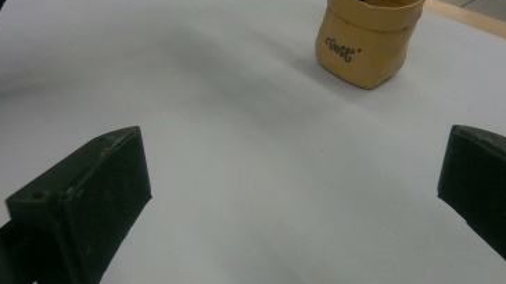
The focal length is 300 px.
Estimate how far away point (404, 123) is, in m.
0.250
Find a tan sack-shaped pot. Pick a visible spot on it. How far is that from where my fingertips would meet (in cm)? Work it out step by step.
Where the fingertips would meet: pixel (296, 163), depth ≈ 11.2 cm
Tan sack-shaped pot: pixel (365, 31), depth ≈ 24.3 cm
Forward = object depth - fingertip depth = 24.3 - 11.2 = 13.1 cm
Right of the fingertips ≈ 6.6 cm
Down from the fingertips ≈ -9.9 cm
Total distance = √(forward² + right² + down²) = √(13.1² + 6.6² + (-9.9)²) = 17.7 cm
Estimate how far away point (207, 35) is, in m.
0.354
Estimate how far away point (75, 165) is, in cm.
6.6
